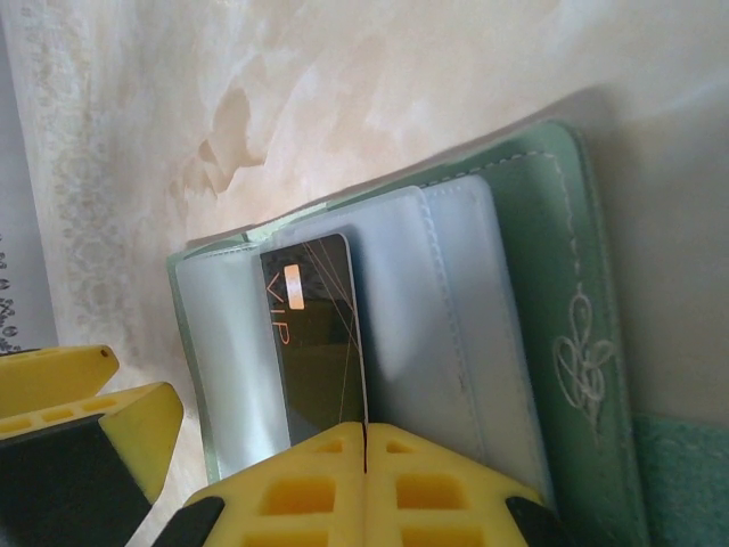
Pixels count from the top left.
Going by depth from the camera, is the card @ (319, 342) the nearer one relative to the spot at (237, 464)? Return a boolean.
true

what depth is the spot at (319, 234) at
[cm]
around 10.6 cm

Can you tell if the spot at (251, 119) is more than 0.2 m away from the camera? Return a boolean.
false

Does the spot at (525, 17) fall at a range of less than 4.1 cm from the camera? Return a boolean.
false

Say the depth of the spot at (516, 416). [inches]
around 2.9 in

